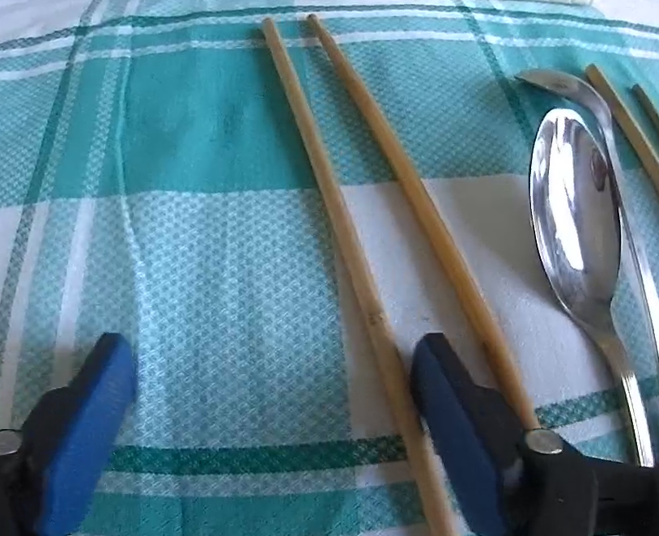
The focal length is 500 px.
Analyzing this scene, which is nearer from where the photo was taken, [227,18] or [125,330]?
[125,330]

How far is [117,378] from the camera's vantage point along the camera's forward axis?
0.103 m

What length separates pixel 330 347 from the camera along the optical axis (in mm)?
126

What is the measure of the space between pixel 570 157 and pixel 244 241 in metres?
0.098

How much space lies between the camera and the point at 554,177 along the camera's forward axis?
0.130 m

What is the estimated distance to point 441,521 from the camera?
106 millimetres

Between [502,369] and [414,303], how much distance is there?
3.0cm

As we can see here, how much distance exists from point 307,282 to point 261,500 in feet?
0.191

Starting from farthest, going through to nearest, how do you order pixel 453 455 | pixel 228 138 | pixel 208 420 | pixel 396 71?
pixel 396 71, pixel 228 138, pixel 208 420, pixel 453 455

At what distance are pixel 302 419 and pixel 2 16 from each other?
9.30 inches

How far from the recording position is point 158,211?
0.141m

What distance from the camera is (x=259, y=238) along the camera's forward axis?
0.457 ft

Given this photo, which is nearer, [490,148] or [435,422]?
[435,422]

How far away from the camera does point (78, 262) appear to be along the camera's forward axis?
13.1 cm

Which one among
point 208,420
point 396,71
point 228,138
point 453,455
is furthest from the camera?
point 396,71

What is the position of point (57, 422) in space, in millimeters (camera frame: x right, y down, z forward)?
(-48, 29, 78)

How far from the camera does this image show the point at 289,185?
0.488 feet

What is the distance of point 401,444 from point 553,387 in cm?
4.4

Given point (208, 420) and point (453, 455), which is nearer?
point (453, 455)

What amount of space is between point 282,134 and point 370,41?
62 mm

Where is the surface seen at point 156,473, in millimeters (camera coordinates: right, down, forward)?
(-39, 50, 107)

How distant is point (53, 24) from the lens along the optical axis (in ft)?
0.605

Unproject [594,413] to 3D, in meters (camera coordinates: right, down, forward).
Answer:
(0.073, 0.041, 0.120)
